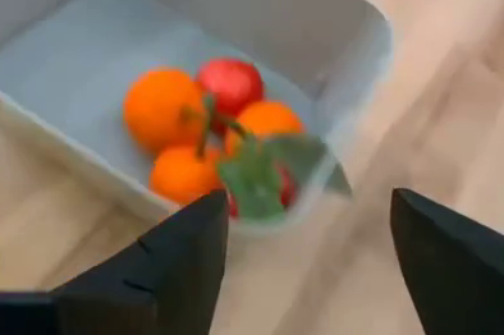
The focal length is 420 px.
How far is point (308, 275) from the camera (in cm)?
21.1
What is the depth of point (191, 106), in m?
0.202
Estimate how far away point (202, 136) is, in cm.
19.7
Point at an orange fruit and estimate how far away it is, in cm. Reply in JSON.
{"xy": [164, 93], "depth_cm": 20.3}
